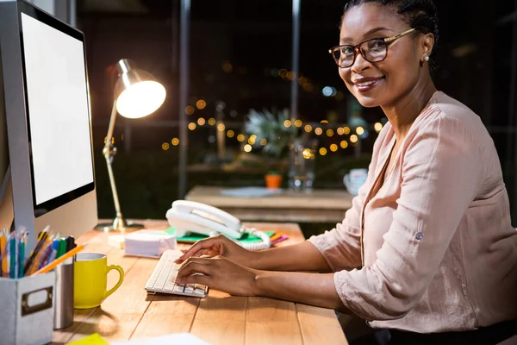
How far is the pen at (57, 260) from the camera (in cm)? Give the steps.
Edges: (35, 275), (86, 243)
Actual size parallel to the image plane ≈ 9.1 cm
Size in pixels = sqrt((86 - 35)^2 + (275 - 243)^2) = 60 px
Focal length ≈ 600 px
Depth = focal length * actual size / size in pixels = 600 * 9.1 / 60 = 91.0 cm
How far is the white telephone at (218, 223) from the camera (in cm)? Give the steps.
Edges: (167, 222), (269, 236)
Actual size parallel to the image plane ≈ 32.2 cm
Size in pixels = sqrt((269 - 167)^2 + (236 - 222)^2) = 103 px
Depth = focal length * actual size / size in pixels = 600 * 32.2 / 103 = 187.6 cm
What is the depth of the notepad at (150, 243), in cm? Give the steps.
Edges: (123, 242), (176, 245)
Actual size parallel to the image plane ≈ 14.3 cm
Size in pixels = sqrt((176 - 123)^2 + (245 - 242)^2) = 53 px
Depth = focal length * actual size / size in pixels = 600 * 14.3 / 53 = 161.9 cm
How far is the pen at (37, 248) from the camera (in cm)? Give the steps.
Edges: (46, 227), (26, 275)
Actual size parallel to the image plane ≈ 7.9 cm
Size in pixels = sqrt((46 - 26)^2 + (275 - 227)^2) = 52 px
Depth = focal length * actual size / size in pixels = 600 * 7.9 / 52 = 91.2 cm
